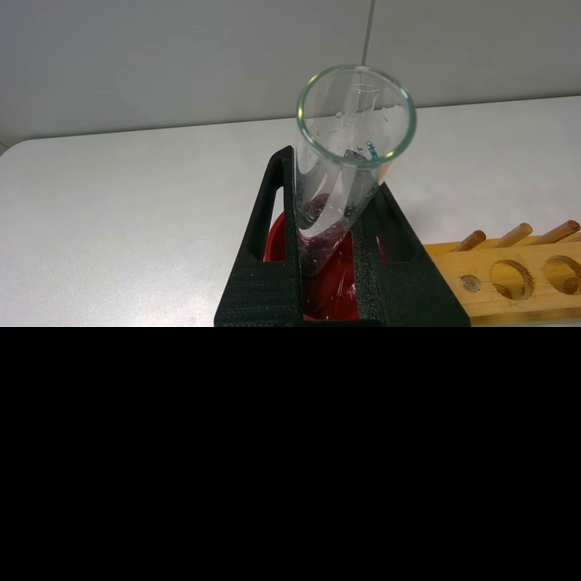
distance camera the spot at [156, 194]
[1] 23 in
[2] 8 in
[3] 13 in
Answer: 3
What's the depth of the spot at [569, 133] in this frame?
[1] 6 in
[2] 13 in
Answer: 2
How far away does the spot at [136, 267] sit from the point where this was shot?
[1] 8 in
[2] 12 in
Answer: 2
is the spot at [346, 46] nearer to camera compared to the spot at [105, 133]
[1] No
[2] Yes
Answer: 2
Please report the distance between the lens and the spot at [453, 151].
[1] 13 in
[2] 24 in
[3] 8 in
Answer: 1
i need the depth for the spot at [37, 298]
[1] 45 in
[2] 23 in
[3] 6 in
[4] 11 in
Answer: 4
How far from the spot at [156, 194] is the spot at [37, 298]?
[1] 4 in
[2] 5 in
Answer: 2
